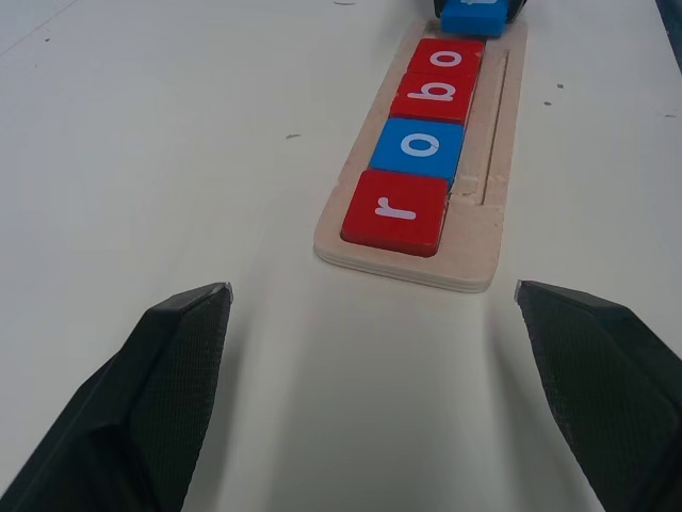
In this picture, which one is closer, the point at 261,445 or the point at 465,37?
the point at 261,445

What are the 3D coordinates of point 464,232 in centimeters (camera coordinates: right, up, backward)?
(4.0, 0.8, -13.6)

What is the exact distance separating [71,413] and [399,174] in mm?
117

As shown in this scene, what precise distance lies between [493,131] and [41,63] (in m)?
0.26

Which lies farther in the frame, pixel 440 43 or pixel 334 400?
pixel 440 43

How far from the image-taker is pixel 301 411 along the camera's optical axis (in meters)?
0.11

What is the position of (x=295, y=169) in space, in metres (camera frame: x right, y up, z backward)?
(-0.018, 0.036, -0.170)

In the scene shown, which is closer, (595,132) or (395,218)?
(395,218)

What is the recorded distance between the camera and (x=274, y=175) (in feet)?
0.55

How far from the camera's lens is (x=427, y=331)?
0.407 feet

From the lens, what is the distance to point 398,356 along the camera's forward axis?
120 mm

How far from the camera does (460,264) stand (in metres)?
0.13

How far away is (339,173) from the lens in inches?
6.55

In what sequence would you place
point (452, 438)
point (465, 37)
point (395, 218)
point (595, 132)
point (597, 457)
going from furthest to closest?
point (465, 37) > point (595, 132) > point (395, 218) > point (452, 438) > point (597, 457)

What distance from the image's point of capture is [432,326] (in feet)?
0.41

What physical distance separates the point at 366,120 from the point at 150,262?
0.341 ft

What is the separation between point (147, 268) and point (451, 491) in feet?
0.38

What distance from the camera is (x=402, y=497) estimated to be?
0.10 meters

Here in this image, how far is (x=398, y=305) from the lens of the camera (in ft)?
0.43

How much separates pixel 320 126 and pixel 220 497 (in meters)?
0.14

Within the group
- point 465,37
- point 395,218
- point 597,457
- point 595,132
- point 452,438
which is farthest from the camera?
point 465,37

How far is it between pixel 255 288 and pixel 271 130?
8.2 cm

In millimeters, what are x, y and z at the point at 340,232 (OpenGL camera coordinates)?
(0, 8, -139)
